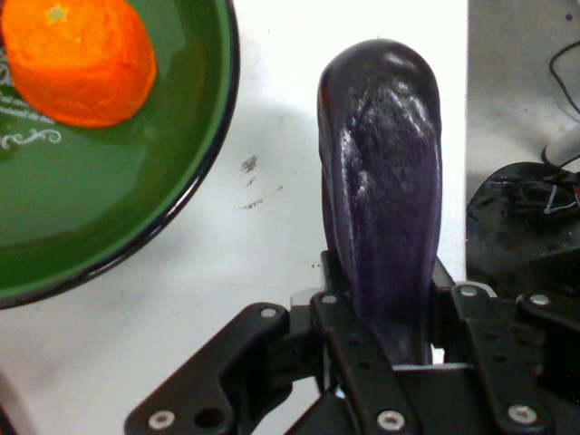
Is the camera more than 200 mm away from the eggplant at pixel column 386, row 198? No.
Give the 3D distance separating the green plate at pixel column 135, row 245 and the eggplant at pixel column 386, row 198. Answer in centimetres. 11.5 cm.
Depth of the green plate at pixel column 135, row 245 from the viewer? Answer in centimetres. 22.8 cm.
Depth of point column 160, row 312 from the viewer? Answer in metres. 0.246 m.
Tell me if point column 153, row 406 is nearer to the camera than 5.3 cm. No.
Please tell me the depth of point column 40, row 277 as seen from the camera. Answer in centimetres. 22.3 cm.
